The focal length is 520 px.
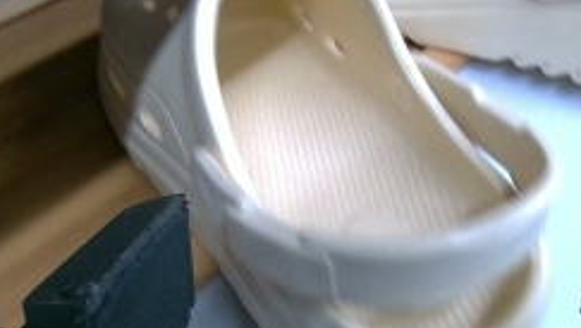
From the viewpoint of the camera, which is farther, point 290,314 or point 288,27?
point 288,27

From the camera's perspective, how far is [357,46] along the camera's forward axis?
224 millimetres

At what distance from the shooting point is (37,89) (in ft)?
0.937

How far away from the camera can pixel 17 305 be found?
0.208m

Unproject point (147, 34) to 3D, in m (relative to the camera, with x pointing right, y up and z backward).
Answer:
(-0.056, 0.051, -0.214)

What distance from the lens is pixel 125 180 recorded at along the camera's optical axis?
0.245 m

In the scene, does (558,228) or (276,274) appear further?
(558,228)

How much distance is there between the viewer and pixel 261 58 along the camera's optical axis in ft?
0.795

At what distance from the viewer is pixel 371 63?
223mm

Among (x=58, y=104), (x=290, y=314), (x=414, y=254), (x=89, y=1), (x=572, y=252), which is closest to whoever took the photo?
(x=414, y=254)

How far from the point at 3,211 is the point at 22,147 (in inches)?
1.47

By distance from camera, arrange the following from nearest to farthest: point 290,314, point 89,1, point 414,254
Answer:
point 414,254
point 290,314
point 89,1

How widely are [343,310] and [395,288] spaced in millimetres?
17

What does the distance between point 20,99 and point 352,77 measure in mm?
173

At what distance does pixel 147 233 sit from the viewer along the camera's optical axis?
8.3 centimetres

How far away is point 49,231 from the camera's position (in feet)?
0.753

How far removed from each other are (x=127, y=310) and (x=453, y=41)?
0.832 ft

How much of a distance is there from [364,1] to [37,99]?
0.177m

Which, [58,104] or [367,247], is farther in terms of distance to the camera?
[58,104]

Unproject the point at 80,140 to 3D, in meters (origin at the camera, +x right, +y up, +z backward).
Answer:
(-0.101, 0.011, -0.262)

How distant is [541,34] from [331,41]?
11.5 centimetres

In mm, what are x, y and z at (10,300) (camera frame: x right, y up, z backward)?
(-108, -53, -209)

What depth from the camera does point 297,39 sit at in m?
0.242
